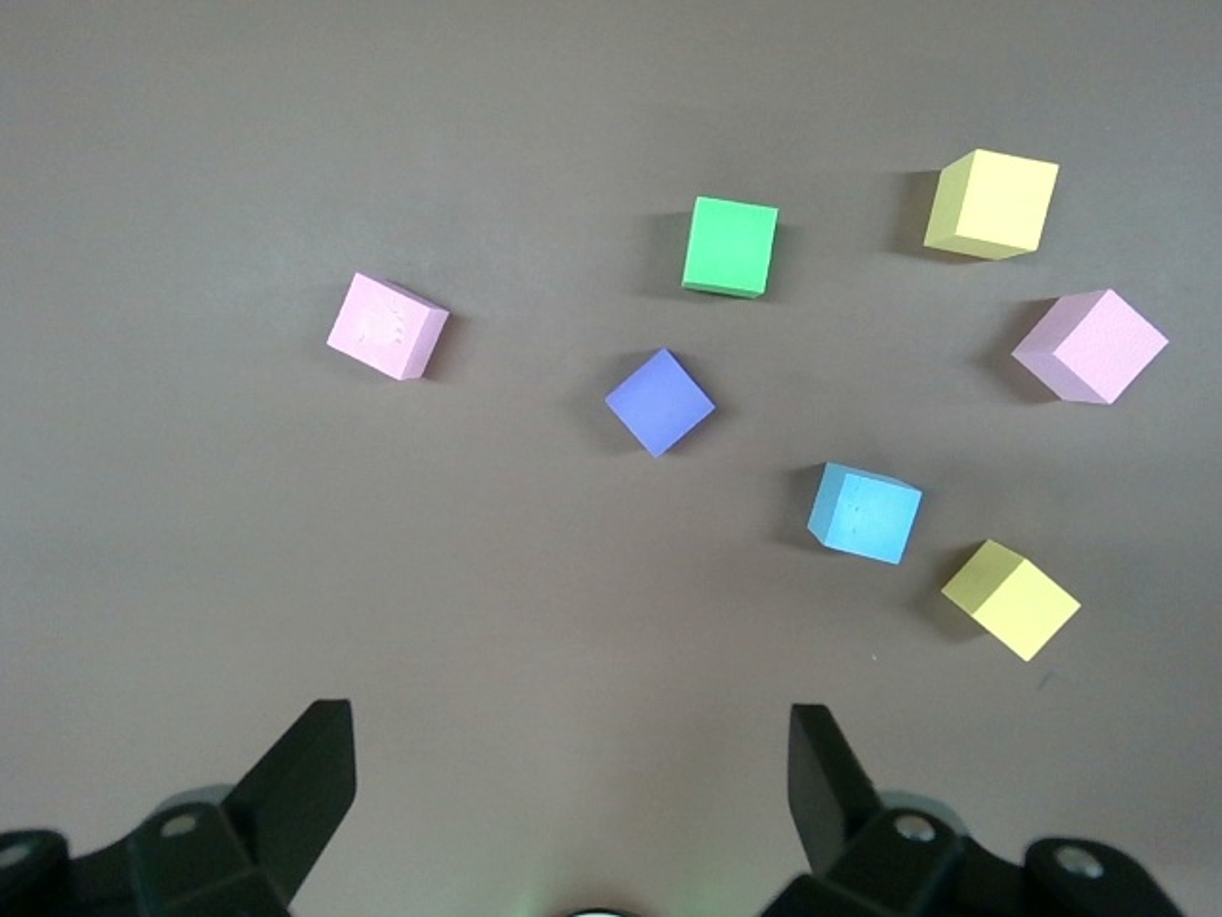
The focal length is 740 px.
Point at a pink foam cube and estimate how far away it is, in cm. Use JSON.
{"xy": [1089, 348], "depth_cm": 54.0}
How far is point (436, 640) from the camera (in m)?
0.659
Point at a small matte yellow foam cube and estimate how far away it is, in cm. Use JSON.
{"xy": [999, 587], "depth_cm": 56.9}
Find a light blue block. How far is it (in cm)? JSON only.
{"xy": [863, 514], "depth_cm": 56.9}
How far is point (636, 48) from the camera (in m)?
0.578
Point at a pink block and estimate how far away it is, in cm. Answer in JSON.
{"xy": [388, 329], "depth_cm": 55.9}
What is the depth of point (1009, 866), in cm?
10.5
